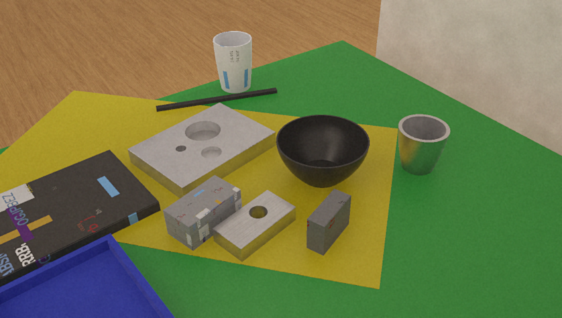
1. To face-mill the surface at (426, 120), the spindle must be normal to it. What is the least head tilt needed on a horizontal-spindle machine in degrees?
Approximately 5°.
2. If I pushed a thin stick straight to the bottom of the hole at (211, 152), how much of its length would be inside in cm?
Approximately 0.6 centimetres.
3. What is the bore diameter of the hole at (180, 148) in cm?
Approximately 1.5 centimetres.
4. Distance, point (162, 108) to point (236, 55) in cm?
Approximately 14.5 centimetres.
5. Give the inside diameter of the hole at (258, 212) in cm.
Approximately 2.2 centimetres.
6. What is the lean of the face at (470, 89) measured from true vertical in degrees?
Approximately 0°.
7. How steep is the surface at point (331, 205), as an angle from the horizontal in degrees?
Approximately 0°.
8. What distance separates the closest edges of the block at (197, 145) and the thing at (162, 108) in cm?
Approximately 4.0 centimetres.
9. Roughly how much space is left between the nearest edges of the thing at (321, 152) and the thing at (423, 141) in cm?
Approximately 4.1 centimetres.
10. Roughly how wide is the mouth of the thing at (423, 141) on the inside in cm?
Approximately 5.5 centimetres.
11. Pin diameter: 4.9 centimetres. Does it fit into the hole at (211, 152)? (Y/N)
N.
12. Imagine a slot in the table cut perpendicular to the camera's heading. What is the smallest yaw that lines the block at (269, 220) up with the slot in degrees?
Approximately 47°.
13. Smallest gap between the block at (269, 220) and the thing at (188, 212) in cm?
Approximately 0.7 centimetres.
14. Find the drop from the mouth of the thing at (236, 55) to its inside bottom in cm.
Approximately 8.4 centimetres.
